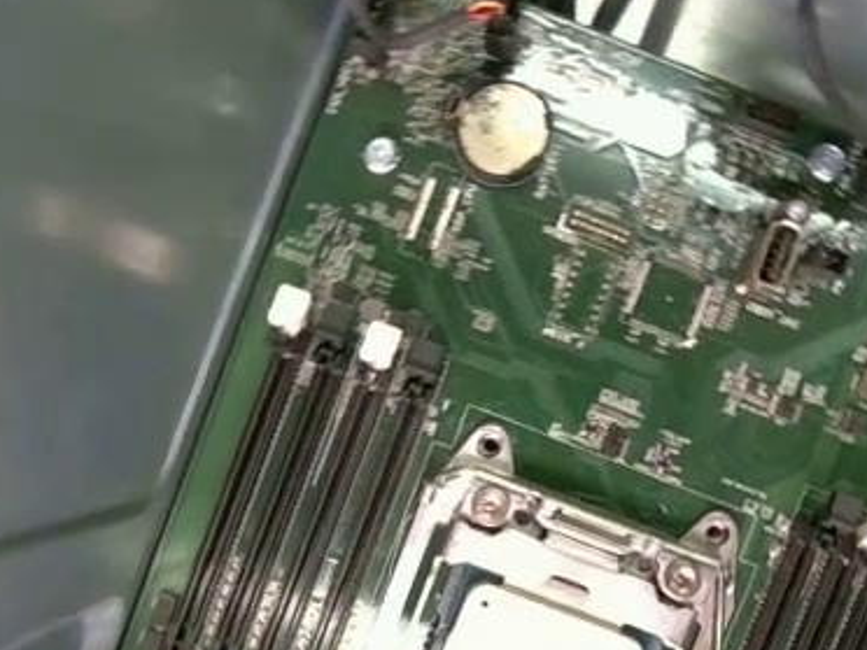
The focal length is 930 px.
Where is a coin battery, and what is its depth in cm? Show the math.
Position in the image: (499, 129)
Edge pixels: (502, 82), (502, 178)
Size in the image = 178 - 82 = 96 px
Real size ≈ 2.1 cm
Distance = focal length · real size / size in the image = 930 · 2.1 / 96 = 20.3 cm
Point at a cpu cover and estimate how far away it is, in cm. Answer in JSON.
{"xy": [583, 520], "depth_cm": 20.7}
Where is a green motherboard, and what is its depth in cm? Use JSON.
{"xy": [693, 299], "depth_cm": 21.1}
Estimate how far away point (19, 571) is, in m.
0.153
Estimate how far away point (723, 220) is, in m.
0.210
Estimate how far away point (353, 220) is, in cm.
20.9
